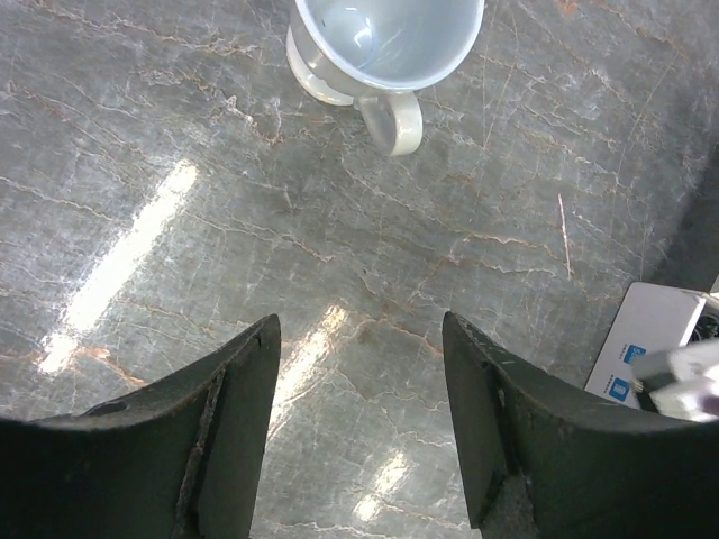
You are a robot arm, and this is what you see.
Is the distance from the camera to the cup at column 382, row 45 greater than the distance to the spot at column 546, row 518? yes
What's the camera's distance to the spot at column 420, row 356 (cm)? 32.1 centimeters, roughly.
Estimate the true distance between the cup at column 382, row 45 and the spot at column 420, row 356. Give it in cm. Close to 20.7 centimeters.
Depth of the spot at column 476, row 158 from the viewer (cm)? Maybe 31.1 centimeters.
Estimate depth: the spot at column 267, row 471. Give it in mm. The depth is 299 millimeters.
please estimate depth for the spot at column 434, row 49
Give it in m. Depth: 0.205 meters.
